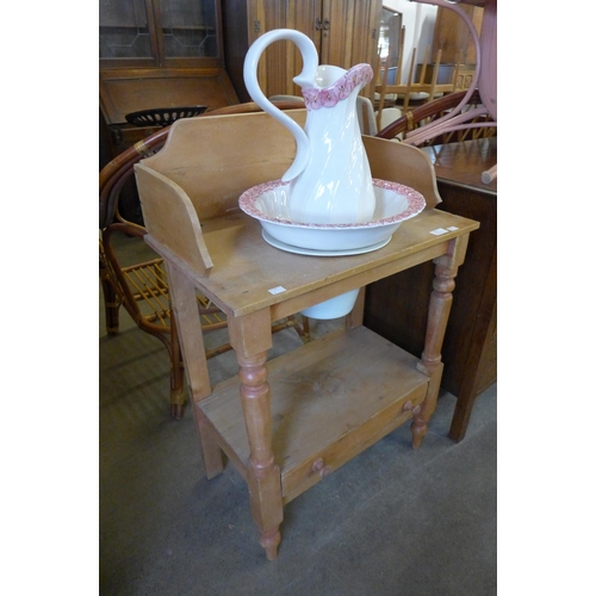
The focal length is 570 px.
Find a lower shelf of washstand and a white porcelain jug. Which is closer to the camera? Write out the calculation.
Lower shelf of washstand: pixel (322, 403), depth ~ 131.5 cm
White porcelain jug: pixel (321, 138), depth ~ 99.7 cm
Compare the depths: 99.7 < 131.5
Closer to the camera: white porcelain jug
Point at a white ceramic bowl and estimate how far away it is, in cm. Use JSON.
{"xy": [330, 234], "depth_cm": 97.6}
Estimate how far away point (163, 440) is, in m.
1.579
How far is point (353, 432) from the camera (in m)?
1.251
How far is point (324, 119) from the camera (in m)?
0.985
